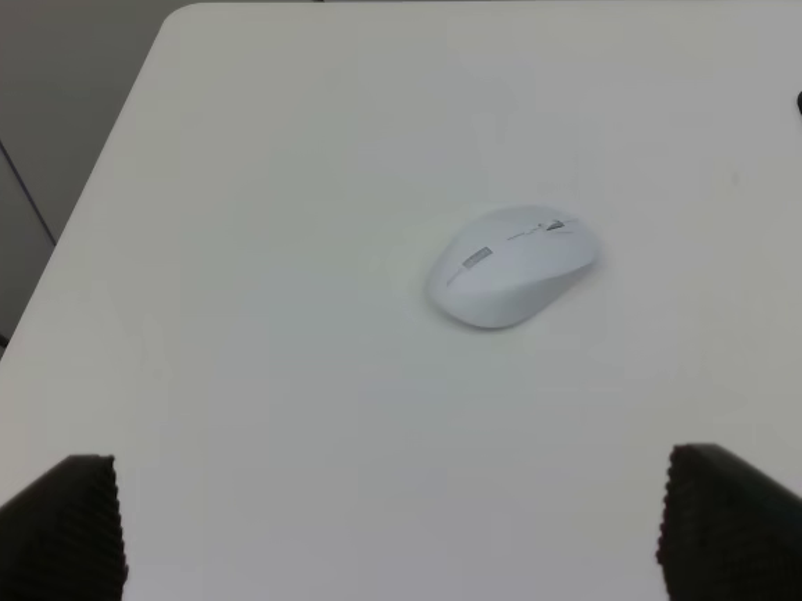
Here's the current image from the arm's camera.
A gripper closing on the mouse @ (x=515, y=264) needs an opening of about 6 cm.
